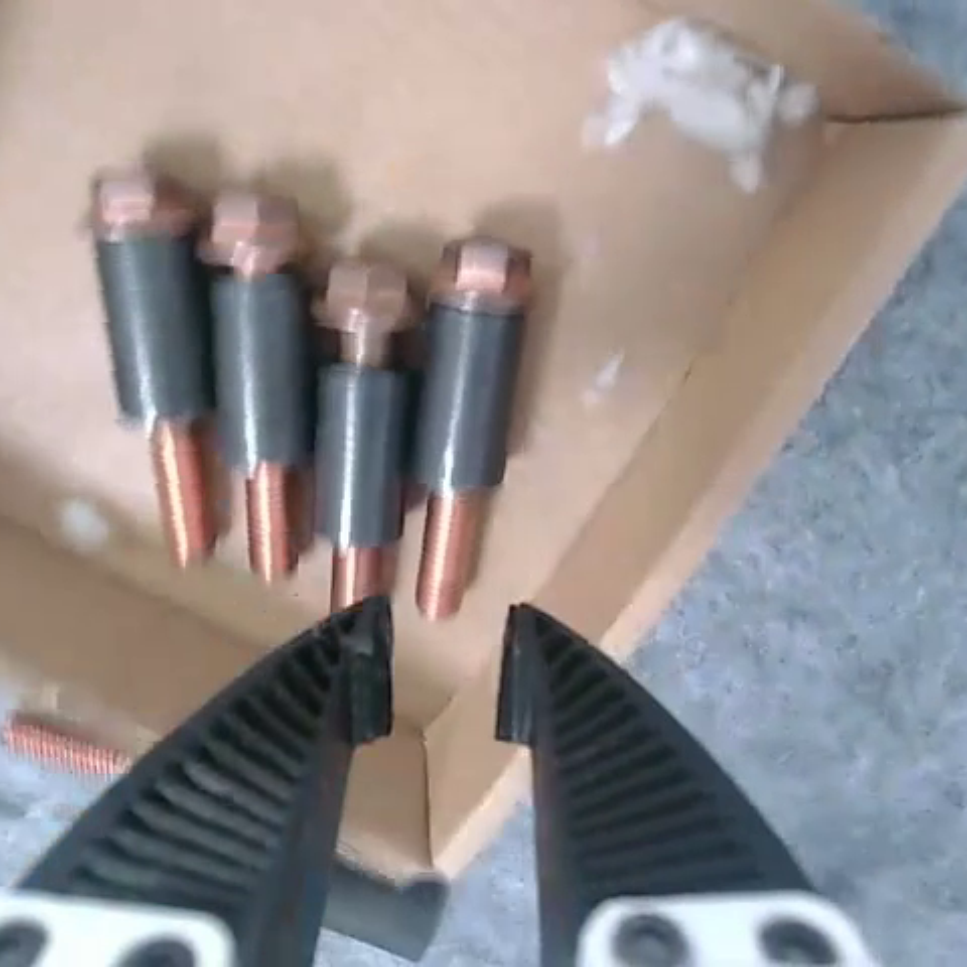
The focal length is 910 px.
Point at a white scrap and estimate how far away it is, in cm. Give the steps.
Pixel: (692, 83)
Opposite edges: (608, 70), (784, 126)
Span in the image = √((784 − 608)² + (126 − 70)²) = 185 px
Physical span ≈ 3.2 cm
Depth = focal length × physical span ÷ span in the image = 910 × 3.2 ÷ 185 = 15.7 cm
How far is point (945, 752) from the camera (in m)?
0.199
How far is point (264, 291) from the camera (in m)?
0.159
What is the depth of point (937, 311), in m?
0.176
